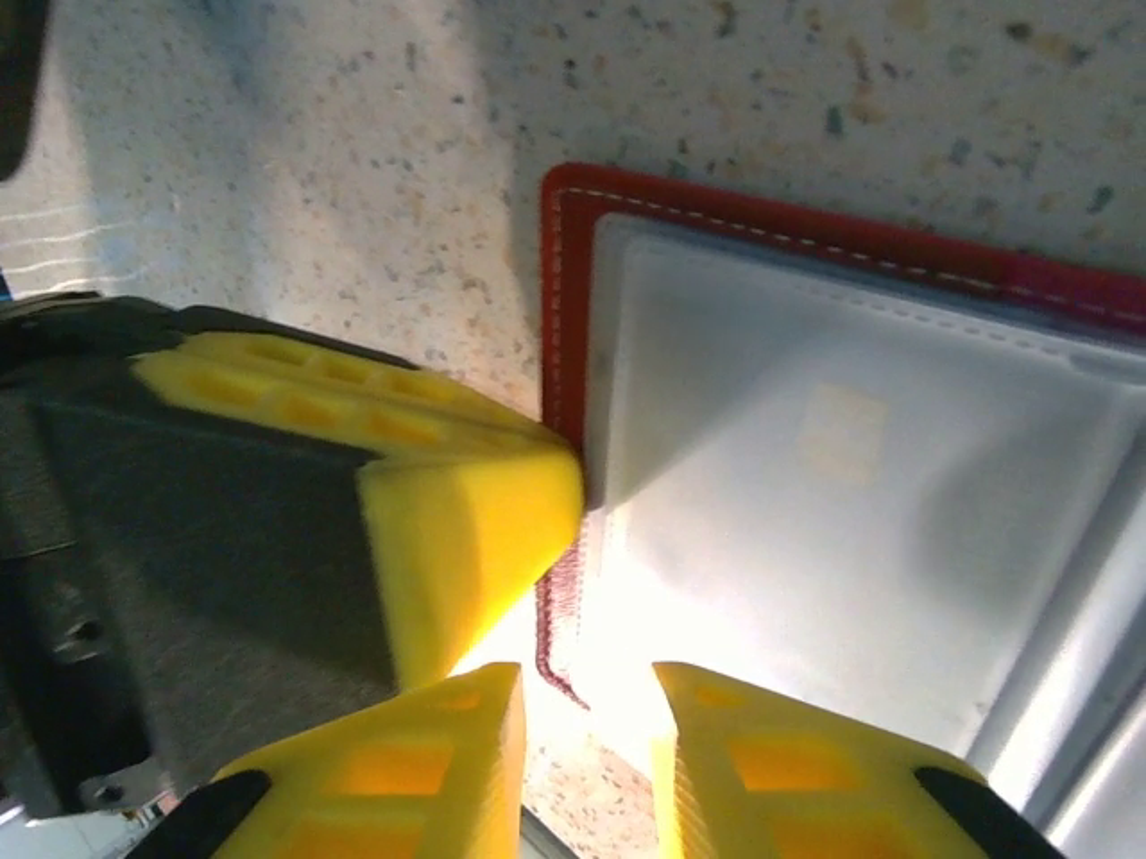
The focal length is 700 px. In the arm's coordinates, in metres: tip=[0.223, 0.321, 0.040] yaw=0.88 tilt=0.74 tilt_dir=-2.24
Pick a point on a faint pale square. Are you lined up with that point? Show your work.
Faint pale square: at (838, 430)
Spot straight below the gripper: (678, 617)
Offset right in the image ~ 0.020 m
Offset up in the image ~ 0.039 m
Image right, in the arm's axes = (cos(yaw), sin(yaw)) = (cos(0.88), sin(0.88)) = (0.637, 0.771)
Image up, in the arm's axes = (-sin(yaw), cos(yaw)) = (-0.771, 0.637)
Move = offset right * image right + offset up * image up = 0.020 * (0.637, 0.771) + 0.039 * (-0.771, 0.637) = (-0.017, 0.040) m
New position = tip + move = (0.223, 0.321) + (-0.017, 0.040) = (0.206, 0.361) m
Distance to move = sqrt((-0.017)**2 + 0.040**2) = 0.043 m
Lined up (within 0.02 m)? 0.043 >= 0.02, so no
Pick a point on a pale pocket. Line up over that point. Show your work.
Pale pocket: at (842, 519)
Spot straight below the gripper: (678, 617)
Offset right in the image ~ 0.023 m
Offset up in the image ~ 0.028 m
Image right, in the arm's axes = (cos(yaw), sin(yaw)) = (cos(0.88), sin(0.88)) = (0.637, 0.771)
Image up, in the arm's axes = (-sin(yaw), cos(yaw)) = (-0.771, 0.637)
Move = offset right * image right + offset up * image up = 0.023 * (0.637, 0.771) + 0.028 * (-0.771, 0.637) = (-0.007, 0.036) m
New position = tip + move = (0.223, 0.321) + (-0.007, 0.036) = (0.216, 0.357) m
Distance to move = sqrt((-0.007)**2 + 0.036**2) = 0.037 m
Already lined up (within 0.02 m)? 0.037 >= 0.02, so no
